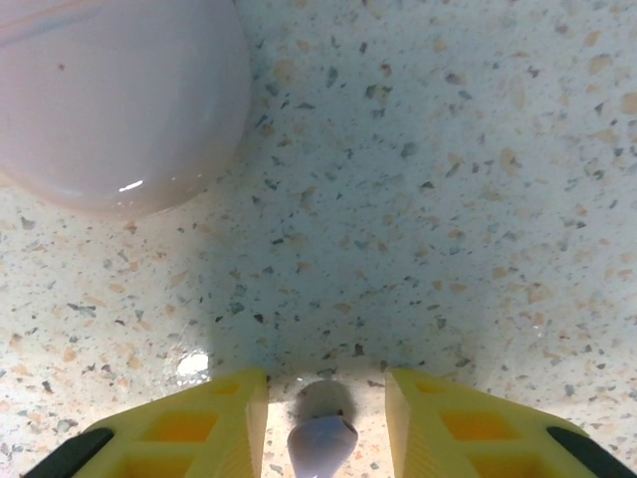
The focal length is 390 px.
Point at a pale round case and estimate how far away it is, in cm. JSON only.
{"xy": [109, 100], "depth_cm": 5.9}
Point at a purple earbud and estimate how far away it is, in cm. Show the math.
Position in the image: (320, 440)
Endpoints: (290, 456), (358, 439)
Size in pixels = √((358 − 290)² + (456 − 439)²) = 70 px
Physical size ≈ 1.6 cm
Distance from the camera = focal length × physical size / size in pixels = 390 × 1.6 / 70 = 8.9 cm
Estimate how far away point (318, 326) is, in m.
0.089
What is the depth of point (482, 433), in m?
0.071
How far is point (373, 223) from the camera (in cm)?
8.2
